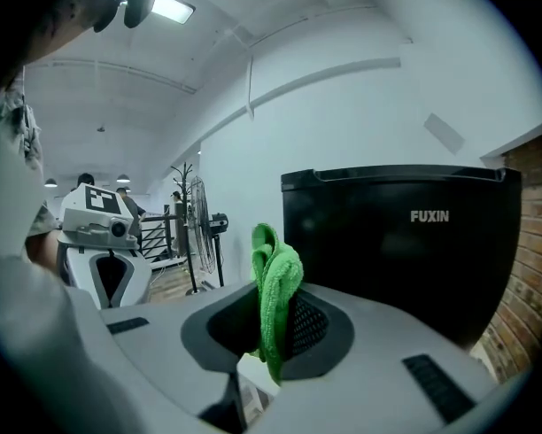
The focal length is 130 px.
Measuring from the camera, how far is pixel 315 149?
0.787m

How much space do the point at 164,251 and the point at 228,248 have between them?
2406mm

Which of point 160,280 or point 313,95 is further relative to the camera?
point 160,280

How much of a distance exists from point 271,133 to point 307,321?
1.163m

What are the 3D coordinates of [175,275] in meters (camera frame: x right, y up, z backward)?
(-1.791, -1.111, -2.093)

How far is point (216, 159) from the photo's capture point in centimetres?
141.8

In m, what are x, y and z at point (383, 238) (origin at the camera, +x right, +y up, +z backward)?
(0.148, -0.029, -0.145)

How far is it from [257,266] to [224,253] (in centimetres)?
146.1

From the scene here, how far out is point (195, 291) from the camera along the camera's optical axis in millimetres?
1500

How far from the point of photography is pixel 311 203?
0.204m

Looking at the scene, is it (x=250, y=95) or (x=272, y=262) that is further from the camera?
(x=250, y=95)

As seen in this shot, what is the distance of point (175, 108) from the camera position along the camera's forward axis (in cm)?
224.0

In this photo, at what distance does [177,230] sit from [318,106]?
3.118m

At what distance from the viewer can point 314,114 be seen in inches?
29.93

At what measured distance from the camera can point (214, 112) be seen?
4.467ft

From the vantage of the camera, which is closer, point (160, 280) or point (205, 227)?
point (205, 227)

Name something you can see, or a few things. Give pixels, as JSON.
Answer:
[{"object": "ceiling lamp", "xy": [172, 8]}]

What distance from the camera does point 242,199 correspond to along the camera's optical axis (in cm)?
119.6
